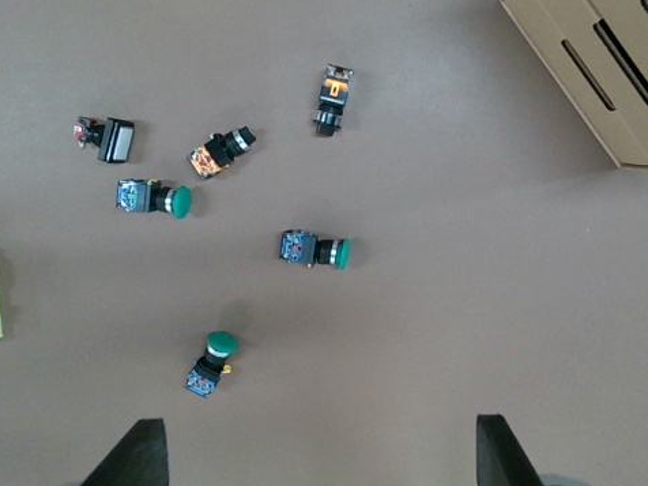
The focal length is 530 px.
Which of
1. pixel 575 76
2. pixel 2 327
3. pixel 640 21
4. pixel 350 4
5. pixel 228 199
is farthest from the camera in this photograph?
pixel 2 327

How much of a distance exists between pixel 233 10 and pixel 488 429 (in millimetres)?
581

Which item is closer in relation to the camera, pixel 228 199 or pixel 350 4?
pixel 350 4

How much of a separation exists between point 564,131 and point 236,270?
426mm

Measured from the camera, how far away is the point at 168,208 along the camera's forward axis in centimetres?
62.1

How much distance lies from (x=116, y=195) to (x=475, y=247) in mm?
431

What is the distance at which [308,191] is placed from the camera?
0.63 m

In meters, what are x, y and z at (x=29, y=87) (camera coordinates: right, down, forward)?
(-0.348, -0.184, 0.639)

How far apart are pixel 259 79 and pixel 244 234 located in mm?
185

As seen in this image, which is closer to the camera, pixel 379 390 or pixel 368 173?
pixel 368 173

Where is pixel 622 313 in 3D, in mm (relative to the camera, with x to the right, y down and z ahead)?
(370, 88, 628)

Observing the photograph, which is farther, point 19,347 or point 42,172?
point 19,347

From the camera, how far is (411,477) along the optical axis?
2.271 feet

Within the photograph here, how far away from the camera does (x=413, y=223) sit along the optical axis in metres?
0.63

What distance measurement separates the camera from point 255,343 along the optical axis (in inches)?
26.59

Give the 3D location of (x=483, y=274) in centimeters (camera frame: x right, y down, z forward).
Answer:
(19.6, 3.8, 63.4)

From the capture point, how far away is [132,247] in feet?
2.18

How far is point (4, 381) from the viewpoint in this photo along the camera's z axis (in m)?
0.71

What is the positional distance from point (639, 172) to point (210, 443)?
2.087ft

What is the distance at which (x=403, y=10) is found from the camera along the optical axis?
0.59 m

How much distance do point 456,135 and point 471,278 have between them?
0.571 ft

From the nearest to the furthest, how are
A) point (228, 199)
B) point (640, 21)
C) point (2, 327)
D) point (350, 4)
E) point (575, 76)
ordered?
point (640, 21) → point (575, 76) → point (350, 4) → point (228, 199) → point (2, 327)

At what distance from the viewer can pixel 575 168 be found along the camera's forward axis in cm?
60.1
